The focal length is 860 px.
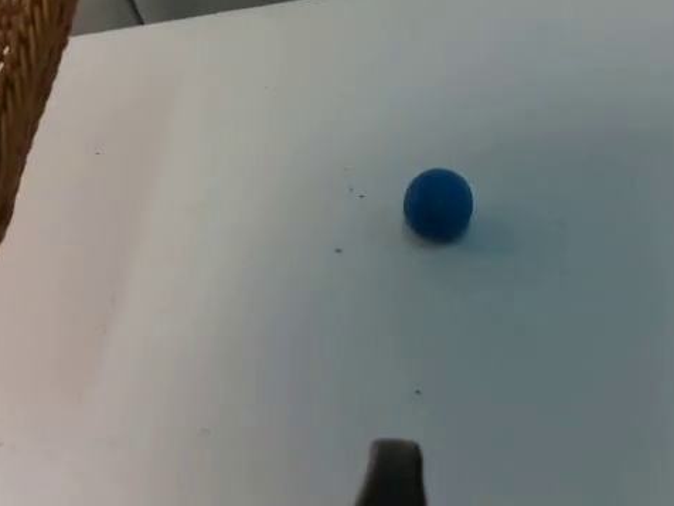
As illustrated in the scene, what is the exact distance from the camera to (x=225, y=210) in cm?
60.0

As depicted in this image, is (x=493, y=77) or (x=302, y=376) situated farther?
(x=493, y=77)

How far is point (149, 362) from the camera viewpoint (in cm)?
52.2

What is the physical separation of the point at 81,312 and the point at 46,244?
7.9 cm

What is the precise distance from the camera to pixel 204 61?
2.398 ft

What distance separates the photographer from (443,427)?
44.8 cm

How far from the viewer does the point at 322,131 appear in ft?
2.084

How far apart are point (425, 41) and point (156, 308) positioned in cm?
30.2

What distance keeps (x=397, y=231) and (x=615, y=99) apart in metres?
0.180

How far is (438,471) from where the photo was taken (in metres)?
0.433

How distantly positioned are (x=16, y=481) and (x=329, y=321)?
0.196 meters

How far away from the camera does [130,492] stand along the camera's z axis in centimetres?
46.5

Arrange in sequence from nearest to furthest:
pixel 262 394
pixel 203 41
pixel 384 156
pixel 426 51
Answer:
pixel 262 394
pixel 384 156
pixel 426 51
pixel 203 41

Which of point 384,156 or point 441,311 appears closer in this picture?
point 441,311

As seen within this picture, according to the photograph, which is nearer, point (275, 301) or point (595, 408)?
point (595, 408)

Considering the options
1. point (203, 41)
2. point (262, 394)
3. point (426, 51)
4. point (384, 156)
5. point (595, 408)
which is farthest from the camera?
point (203, 41)

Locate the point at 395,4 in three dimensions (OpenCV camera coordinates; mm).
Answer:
(49, -207, 726)

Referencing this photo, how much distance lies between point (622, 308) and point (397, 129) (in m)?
0.219

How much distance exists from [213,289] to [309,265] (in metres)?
0.063

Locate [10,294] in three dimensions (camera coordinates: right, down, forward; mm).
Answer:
(-219, 28, 589)

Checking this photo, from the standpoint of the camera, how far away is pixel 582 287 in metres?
0.489

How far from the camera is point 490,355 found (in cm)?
47.2

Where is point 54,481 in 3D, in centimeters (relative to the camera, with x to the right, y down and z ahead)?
(-15.6, 12.6, 48.0)
